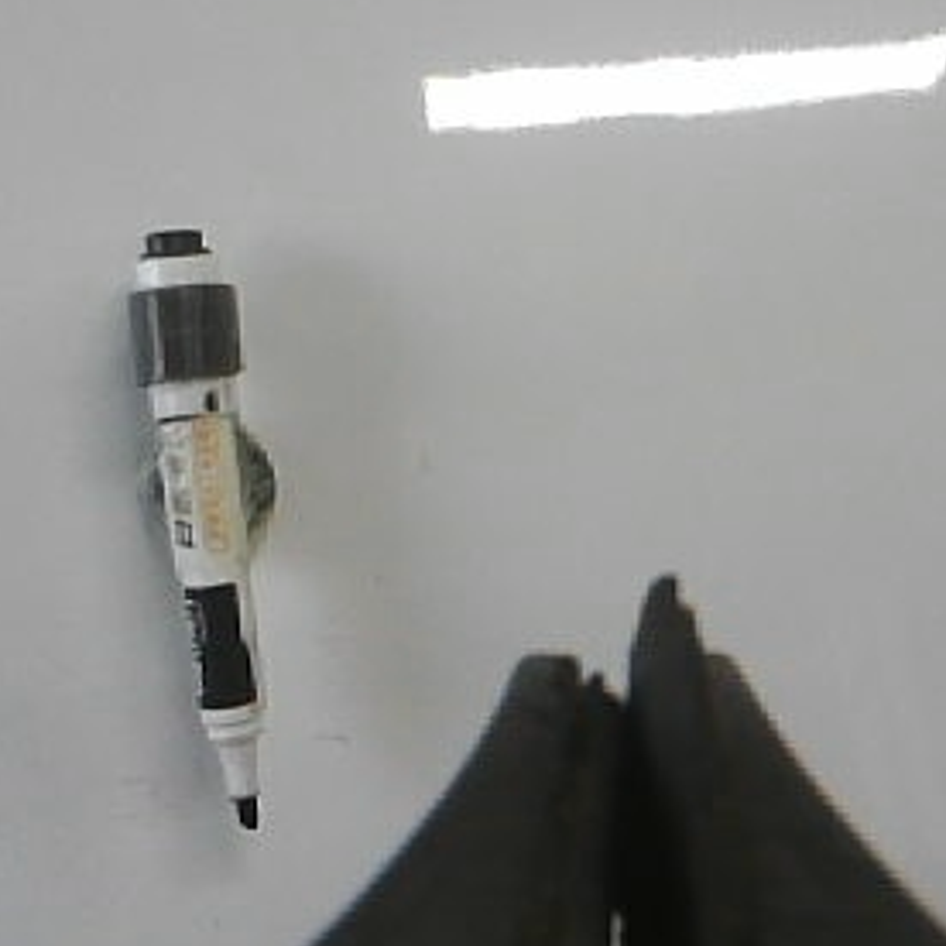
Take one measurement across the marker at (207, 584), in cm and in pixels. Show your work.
Physical span ≈ 13.5 cm
Edges: (175, 229), (227, 793)
Span in pixels = sqrt((227 - 175)^2 + (793 - 229)^2) = 566 px
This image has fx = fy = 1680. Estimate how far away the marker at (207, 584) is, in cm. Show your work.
Distance from the camera = focal length * physical span / span in pixels = 1680 * 13.5 / 566 = 40.1 cm
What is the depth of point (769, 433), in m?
0.43
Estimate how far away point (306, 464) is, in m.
0.42
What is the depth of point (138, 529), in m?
0.41
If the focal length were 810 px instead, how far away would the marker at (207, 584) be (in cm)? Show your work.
Distance from the camera = focal length * physical span / span in pixels = 810 * 13.5 / 566 = 19.3 cm
